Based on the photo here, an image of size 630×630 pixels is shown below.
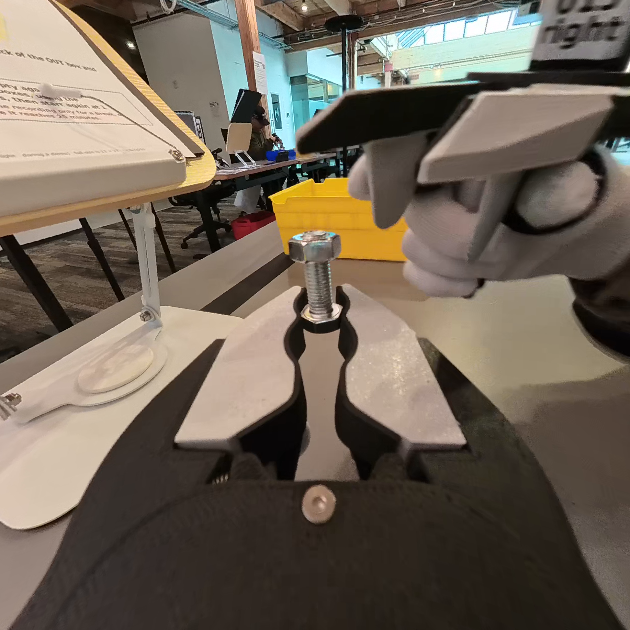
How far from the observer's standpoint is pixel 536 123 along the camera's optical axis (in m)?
0.068

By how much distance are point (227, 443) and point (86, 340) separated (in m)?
0.361

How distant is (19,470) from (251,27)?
5.048 m

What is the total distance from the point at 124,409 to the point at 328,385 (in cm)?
17.0

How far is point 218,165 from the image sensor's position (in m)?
2.507

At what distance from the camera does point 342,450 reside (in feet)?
0.626

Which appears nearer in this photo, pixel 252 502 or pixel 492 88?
pixel 252 502

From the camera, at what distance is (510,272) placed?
0.159m

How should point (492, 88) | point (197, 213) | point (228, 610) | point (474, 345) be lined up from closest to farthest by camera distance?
point (228, 610) < point (492, 88) < point (474, 345) < point (197, 213)

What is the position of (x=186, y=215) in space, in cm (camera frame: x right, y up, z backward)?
(-199.2, 155.4, -436.7)

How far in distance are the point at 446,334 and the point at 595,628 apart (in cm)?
26.8

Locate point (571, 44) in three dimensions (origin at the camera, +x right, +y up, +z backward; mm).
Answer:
(127, 134, -132)

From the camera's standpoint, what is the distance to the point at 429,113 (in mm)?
110

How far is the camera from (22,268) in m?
1.364

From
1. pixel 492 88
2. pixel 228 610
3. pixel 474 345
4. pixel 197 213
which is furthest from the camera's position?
pixel 197 213

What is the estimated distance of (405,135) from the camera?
10.9 centimetres

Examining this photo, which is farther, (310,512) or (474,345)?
(474,345)

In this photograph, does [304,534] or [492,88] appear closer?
[304,534]

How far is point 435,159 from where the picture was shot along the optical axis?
0.205 feet

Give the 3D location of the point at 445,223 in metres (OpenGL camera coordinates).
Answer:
(0.069, 0.048, -0.144)

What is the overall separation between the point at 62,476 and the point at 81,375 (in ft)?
0.329

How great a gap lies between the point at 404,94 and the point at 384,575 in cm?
13.4

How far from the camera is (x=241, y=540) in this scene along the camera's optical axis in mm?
45
